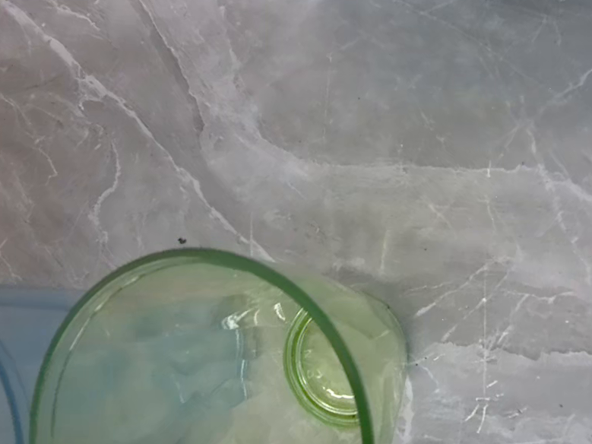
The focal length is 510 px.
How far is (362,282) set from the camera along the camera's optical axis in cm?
24.7

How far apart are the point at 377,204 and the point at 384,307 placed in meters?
0.05

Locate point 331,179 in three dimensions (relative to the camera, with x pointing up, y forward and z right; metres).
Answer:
(0.019, 0.258, 0.020)

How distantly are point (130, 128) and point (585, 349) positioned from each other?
9.98 inches

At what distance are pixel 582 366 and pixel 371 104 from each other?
5.99 inches

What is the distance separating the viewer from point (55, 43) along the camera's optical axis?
32.2 centimetres

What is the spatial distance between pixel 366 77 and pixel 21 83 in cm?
19.8

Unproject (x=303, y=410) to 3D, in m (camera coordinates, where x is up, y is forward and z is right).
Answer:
(-0.088, 0.250, 0.005)

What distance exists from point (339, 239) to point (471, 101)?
88mm

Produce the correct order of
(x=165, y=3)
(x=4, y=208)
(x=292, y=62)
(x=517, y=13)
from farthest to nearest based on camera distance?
(x=4, y=208) → (x=165, y=3) → (x=292, y=62) → (x=517, y=13)

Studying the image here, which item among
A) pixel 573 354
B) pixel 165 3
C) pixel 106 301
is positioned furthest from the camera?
pixel 165 3

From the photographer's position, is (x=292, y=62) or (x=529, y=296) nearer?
(x=529, y=296)

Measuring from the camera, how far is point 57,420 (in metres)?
0.13

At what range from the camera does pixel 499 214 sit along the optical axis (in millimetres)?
227

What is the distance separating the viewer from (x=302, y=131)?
10.45 inches

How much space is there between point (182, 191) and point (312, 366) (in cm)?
10.9

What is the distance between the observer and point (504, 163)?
8.98 inches

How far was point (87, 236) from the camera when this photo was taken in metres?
0.30

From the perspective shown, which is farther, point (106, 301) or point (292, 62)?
point (292, 62)

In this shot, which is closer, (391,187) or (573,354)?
(573,354)

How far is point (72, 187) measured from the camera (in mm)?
310

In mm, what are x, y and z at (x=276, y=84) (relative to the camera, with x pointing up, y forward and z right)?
(64, 273, -7)

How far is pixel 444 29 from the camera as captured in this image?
0.802 ft
